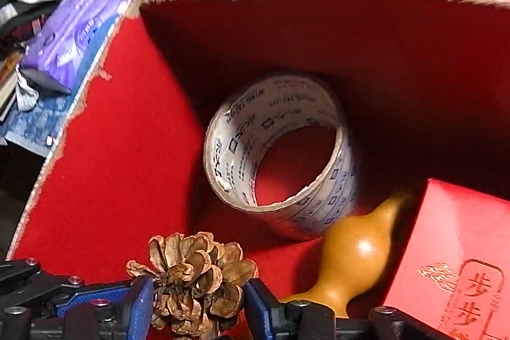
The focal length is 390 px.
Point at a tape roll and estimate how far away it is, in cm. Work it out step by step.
Location: (281, 104)
Edge pixels: (257, 81), (300, 239)
Size in pixels = √((300 - 257)² + (239 - 81)²) = 164 px
Real size ≈ 8.5 cm
Distance = focal length × real size / size in pixels = 390 × 8.5 / 164 = 20.2 cm
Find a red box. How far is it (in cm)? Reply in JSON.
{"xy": [469, 82], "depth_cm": 11.7}
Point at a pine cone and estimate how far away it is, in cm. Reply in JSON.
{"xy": [199, 276], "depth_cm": 14.0}
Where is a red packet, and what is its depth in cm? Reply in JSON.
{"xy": [484, 264], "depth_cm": 12.1}
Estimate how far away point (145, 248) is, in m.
0.231
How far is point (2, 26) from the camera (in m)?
0.500
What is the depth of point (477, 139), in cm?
14.6
